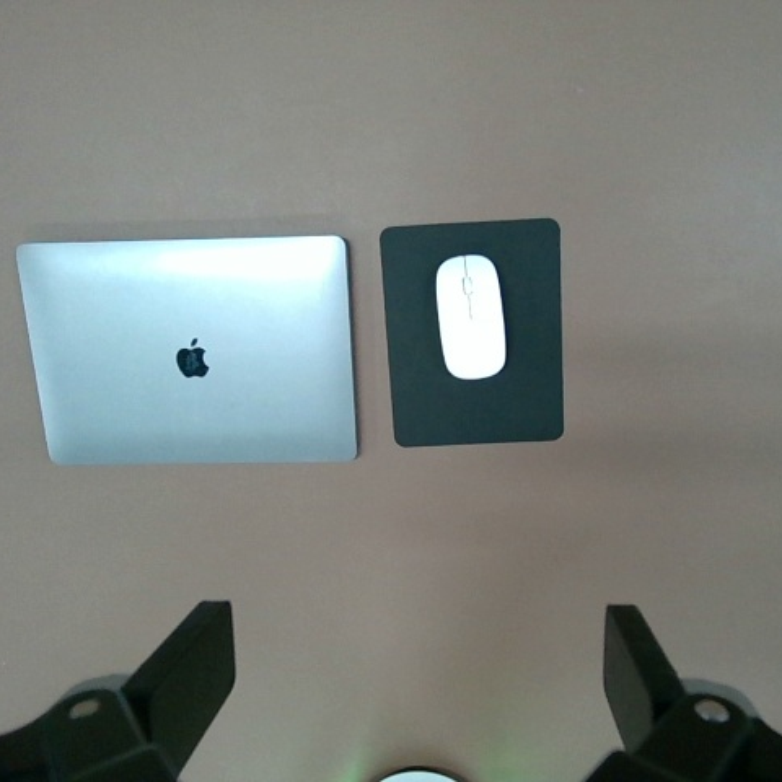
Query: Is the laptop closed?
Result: Yes, it's closed.
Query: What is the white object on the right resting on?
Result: A dark mouse pad
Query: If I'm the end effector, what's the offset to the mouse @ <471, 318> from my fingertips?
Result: 0.022 m to the right; 0.098 m up; 0.409 m forward
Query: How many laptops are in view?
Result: There is one laptop.
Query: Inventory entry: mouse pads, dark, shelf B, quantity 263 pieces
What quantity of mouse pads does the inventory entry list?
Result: 263 pieces
